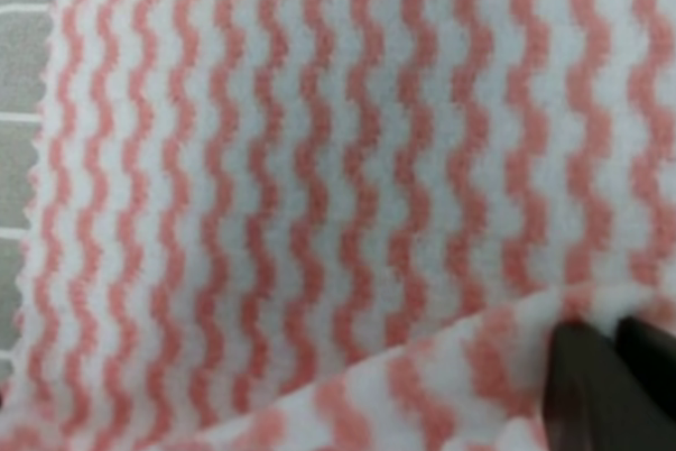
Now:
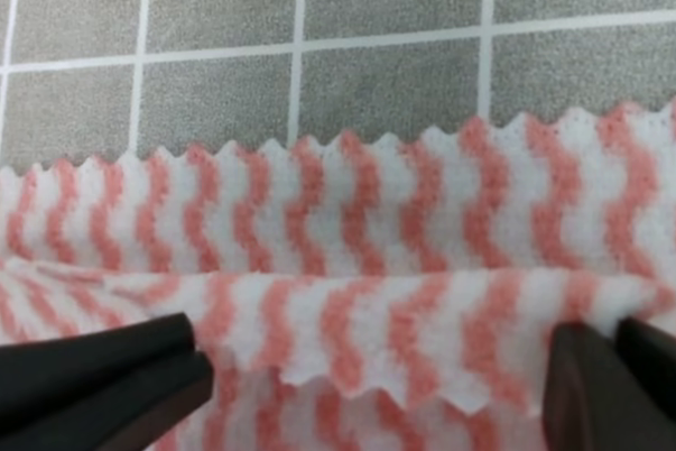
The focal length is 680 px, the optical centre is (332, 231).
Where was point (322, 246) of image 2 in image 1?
[384, 26]
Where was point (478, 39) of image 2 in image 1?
out of view
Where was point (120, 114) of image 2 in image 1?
out of view
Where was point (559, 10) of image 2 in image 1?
out of view
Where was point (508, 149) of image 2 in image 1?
out of view
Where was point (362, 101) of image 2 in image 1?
out of view
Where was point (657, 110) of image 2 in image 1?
out of view
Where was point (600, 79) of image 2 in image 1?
out of view
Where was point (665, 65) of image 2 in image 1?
out of view
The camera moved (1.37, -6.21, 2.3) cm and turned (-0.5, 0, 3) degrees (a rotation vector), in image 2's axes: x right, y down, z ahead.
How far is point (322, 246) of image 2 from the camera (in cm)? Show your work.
Match in image 1: (384, 26)
Lens distortion: small
Corrected for the turn = (384, 26) rotated by (0.5, 0, -3) degrees = (373, 17)
Parallax in y = 17 - 246 = -229 px
Pixels from centre = 17 - 231 = -214 px
Depth = (focal length * move down - pixels from centre * move ahead) / parallax = (680 * (-6.21) - (-214) * 2.3) / (-229) = (-4222.8 - (-492.2)) / (-229) = -3730.6 / (-229) = 16.3 cm
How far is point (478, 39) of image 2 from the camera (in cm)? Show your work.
Match in image 1: out of view, so can't triangulate
Depth ~ 15.9 cm
